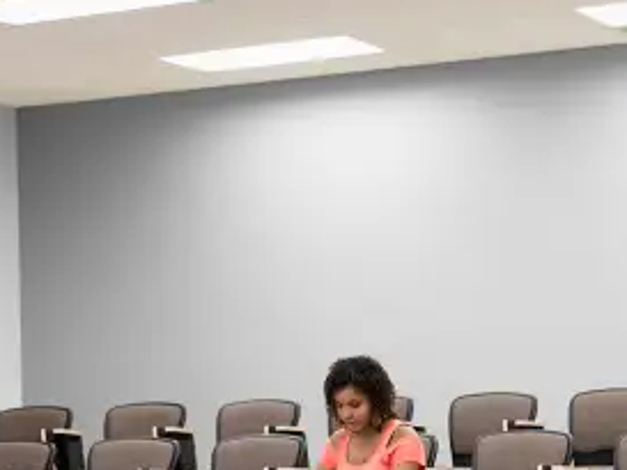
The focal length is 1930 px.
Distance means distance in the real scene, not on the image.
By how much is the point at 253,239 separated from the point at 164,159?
3.05 ft

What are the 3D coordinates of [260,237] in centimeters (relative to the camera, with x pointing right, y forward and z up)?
(-35, 1277, -2)

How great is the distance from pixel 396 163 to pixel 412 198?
0.25 metres

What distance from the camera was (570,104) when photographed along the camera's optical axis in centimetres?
1163

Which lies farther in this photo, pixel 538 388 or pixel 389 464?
pixel 538 388

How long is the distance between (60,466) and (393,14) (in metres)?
2.94

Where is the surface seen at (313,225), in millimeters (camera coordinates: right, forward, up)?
(0, 12545, 59)

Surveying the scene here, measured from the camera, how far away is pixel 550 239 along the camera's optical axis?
11652mm

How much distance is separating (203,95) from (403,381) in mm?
2443

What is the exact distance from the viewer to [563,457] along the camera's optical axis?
26.8 ft

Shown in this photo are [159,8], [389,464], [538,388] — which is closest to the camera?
[389,464]

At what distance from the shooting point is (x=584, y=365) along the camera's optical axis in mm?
11494

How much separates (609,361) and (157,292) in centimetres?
337

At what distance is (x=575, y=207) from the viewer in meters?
11.6

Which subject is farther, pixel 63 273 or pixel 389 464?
pixel 63 273

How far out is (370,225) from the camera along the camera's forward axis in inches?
484

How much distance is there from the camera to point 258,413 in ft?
34.0

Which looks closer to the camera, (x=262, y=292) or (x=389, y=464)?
(x=389, y=464)

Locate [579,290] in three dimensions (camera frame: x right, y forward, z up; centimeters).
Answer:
(160, 1154, -33)

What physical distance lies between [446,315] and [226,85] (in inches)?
87.6

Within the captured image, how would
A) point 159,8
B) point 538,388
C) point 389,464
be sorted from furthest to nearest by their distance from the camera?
1. point 538,388
2. point 159,8
3. point 389,464

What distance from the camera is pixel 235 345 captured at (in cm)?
1282

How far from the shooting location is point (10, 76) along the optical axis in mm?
12119
